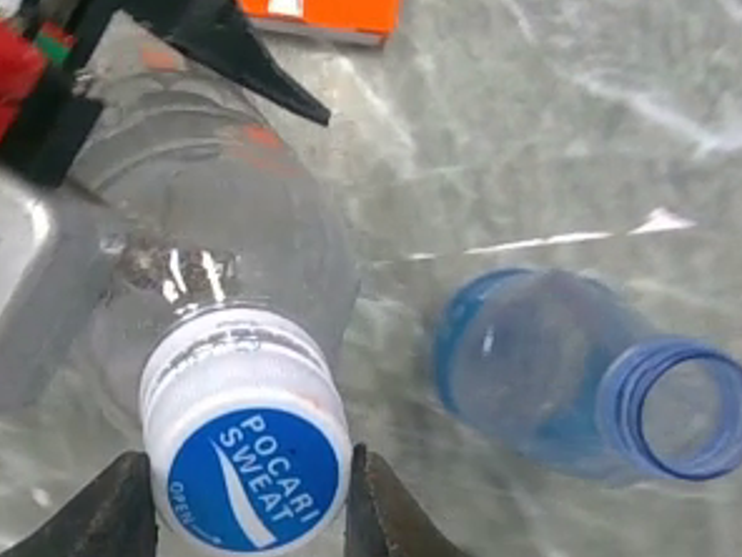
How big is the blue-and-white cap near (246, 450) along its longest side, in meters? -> 0.039
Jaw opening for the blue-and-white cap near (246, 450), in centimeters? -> 2.8
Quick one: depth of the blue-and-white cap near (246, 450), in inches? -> 5.4
